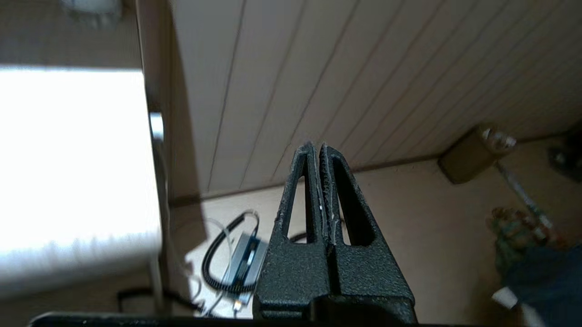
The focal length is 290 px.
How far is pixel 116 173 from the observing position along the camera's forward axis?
0.283 metres

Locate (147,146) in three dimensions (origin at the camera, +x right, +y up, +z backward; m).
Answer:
(-0.156, 0.019, -0.312)

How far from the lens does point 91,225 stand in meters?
0.247

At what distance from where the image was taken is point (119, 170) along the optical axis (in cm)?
28.7

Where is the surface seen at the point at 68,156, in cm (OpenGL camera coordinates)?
(-21.7, 0.7, -28.0)

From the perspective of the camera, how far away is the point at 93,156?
0.287 m

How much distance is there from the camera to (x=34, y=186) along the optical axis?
0.832 feet

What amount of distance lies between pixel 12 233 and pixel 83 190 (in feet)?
0.184

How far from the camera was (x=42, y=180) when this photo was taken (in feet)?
0.850

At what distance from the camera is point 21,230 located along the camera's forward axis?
23.1 cm

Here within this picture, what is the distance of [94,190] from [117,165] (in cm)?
3.2

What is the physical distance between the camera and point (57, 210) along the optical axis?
24.7 cm
